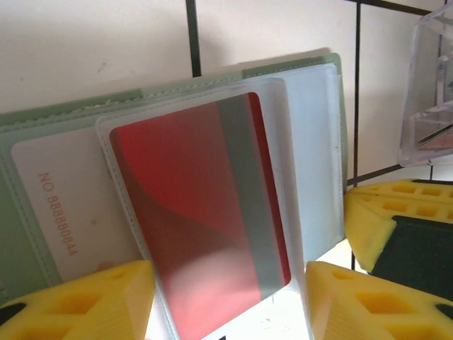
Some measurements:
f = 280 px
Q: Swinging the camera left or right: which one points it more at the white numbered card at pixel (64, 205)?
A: left
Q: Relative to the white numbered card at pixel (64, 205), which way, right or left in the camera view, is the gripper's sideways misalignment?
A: right
